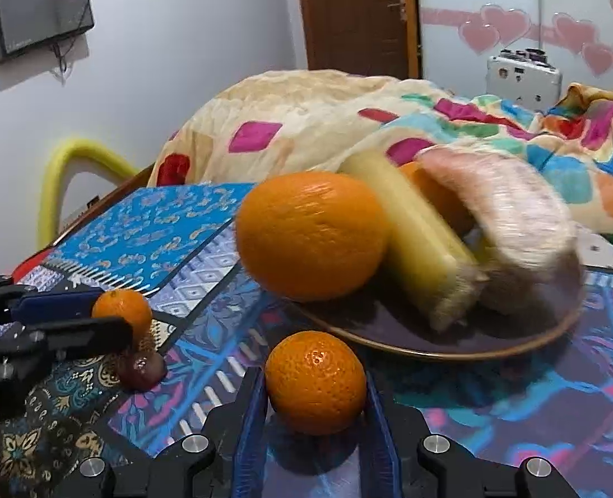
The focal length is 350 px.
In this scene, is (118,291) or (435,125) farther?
(435,125)

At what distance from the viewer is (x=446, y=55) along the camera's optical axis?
1618mm

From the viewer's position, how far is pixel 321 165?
502mm

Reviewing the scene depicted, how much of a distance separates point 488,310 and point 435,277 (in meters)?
0.047

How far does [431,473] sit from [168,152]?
2.536 feet

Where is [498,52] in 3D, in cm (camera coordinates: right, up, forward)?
(102.2, 111.8, 146.1)

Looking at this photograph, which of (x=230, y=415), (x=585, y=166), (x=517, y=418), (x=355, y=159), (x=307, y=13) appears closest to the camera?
(x=230, y=415)

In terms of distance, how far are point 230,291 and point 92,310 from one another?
0.082 m

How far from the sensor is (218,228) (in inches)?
10.95

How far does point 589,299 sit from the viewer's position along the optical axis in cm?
15.5

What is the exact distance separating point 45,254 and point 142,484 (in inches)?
24.26

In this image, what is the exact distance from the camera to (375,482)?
9.9cm

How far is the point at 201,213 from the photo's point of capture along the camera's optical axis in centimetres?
30.4

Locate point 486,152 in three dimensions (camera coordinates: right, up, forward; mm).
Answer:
(101, 58, 174)

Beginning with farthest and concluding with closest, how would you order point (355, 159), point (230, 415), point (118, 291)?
point (355, 159), point (118, 291), point (230, 415)

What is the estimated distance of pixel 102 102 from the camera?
113.7 cm

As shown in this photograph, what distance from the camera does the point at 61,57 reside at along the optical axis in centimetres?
89.4

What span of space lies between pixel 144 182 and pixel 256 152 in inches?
13.16

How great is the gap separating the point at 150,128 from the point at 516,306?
1613 mm

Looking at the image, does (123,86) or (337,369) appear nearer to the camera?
(337,369)

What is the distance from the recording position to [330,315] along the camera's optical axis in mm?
148

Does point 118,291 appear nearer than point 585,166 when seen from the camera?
Yes

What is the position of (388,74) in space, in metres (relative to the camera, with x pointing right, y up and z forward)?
(0.601, 1.334, 2.330)
